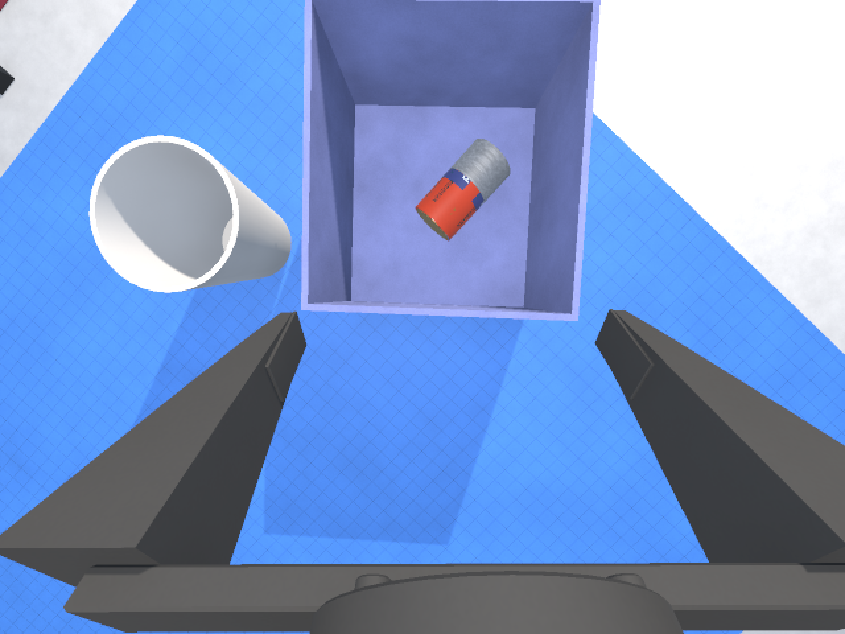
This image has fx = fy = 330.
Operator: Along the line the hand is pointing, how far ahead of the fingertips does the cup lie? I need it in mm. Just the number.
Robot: 120
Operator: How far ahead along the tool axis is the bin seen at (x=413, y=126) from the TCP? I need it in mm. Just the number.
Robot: 186
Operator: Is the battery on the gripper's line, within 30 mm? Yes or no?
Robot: yes
